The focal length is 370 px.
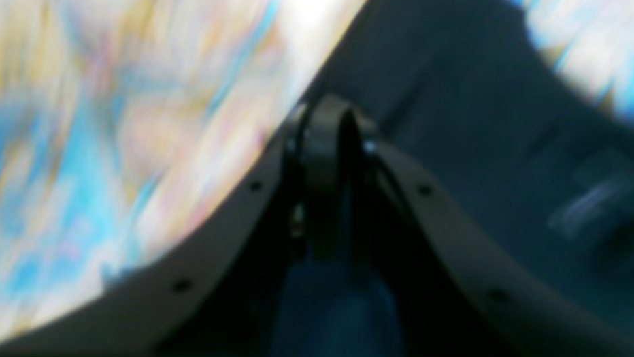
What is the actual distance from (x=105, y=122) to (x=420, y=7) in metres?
0.138

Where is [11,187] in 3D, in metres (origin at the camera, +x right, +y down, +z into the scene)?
(-0.123, 0.003, 0.157)

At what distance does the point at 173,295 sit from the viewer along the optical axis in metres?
0.056

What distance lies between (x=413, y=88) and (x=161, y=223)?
0.125 meters

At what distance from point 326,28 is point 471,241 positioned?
12.0 cm

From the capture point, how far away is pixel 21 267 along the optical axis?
16.6 cm

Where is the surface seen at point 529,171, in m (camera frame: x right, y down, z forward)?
(0.105, -0.004, 0.178)

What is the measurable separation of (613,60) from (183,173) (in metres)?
0.221

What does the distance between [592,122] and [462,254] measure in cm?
16.4

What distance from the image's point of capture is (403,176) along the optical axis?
82 millimetres

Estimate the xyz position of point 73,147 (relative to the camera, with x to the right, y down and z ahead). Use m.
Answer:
(-0.099, -0.013, 0.156)

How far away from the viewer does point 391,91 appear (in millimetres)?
155

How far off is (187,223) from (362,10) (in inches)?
4.73

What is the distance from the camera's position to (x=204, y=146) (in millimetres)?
163

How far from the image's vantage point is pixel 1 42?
0.142 m

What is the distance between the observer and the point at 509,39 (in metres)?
0.160

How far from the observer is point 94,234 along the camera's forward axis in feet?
0.547

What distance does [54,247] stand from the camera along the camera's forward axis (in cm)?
16.6
